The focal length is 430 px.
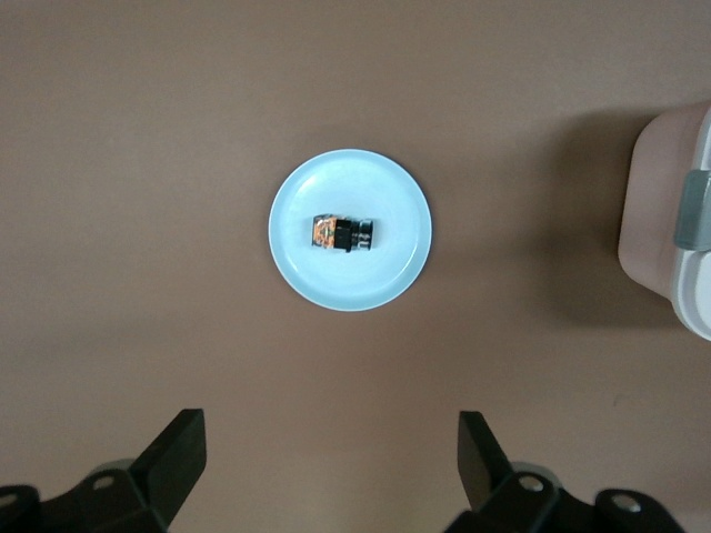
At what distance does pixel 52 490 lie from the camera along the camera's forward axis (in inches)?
23.64

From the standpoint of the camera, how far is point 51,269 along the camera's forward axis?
52.3 cm

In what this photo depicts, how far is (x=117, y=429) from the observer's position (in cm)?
57.6

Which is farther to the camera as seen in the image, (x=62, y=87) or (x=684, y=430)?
(x=684, y=430)

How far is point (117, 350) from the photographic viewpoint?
54.8cm

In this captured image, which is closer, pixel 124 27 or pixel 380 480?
pixel 124 27

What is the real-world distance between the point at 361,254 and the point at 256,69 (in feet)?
0.772

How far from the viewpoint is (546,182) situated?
19.38 inches

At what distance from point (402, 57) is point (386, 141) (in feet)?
0.294

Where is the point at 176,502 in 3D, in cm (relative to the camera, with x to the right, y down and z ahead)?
(-5.5, 7.0, 12.9)

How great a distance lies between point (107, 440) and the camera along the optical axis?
581 mm

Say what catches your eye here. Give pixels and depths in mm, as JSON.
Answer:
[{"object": "orange switch", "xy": [342, 233], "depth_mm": 474}, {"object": "white box", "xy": [679, 223], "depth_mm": 358}, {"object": "light blue plate", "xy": [367, 284], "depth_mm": 518}]

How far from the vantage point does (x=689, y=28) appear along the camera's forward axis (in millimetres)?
452

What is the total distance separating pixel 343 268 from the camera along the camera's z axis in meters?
0.514

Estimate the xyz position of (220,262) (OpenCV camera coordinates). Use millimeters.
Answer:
(-167, -10, 519)

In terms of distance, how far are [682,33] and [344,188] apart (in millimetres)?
393

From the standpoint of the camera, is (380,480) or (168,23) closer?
(168,23)

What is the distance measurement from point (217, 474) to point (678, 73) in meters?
0.745
